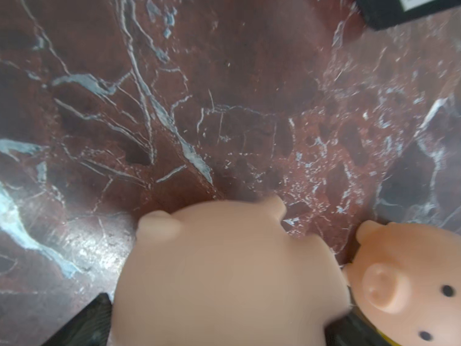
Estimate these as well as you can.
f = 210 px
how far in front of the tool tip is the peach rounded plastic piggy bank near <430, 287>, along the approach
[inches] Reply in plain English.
Along the gripper's pointing direction, the peach rounded plastic piggy bank near <430, 287> lies ahead of the fingertips by 1.7 inches.
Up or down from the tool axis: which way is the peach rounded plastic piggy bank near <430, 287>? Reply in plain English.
In the gripper frame, pointing straight at the peach rounded plastic piggy bank near <430, 287> requires the gripper to move down.
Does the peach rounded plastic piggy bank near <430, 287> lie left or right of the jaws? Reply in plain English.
In this image, the peach rounded plastic piggy bank near <430, 287> sits on the gripper's right.
